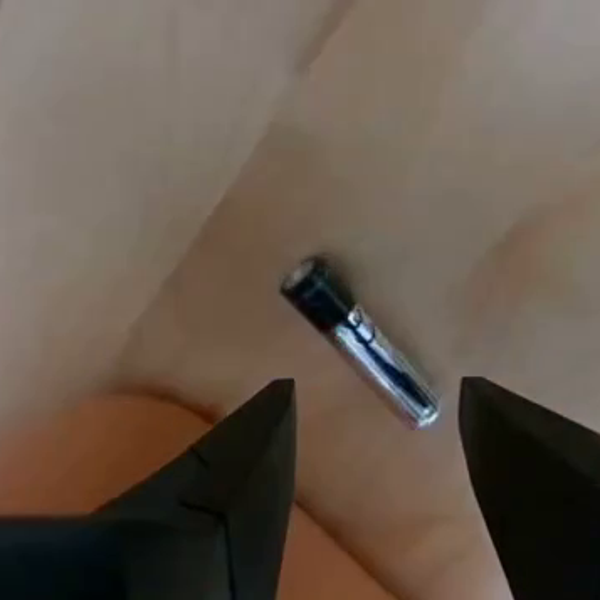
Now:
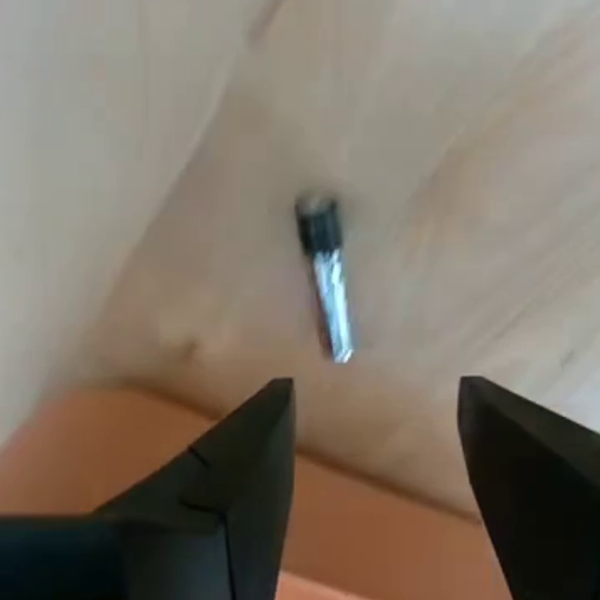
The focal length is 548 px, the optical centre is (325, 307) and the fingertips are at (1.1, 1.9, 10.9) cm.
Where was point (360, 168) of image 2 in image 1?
[415, 226]
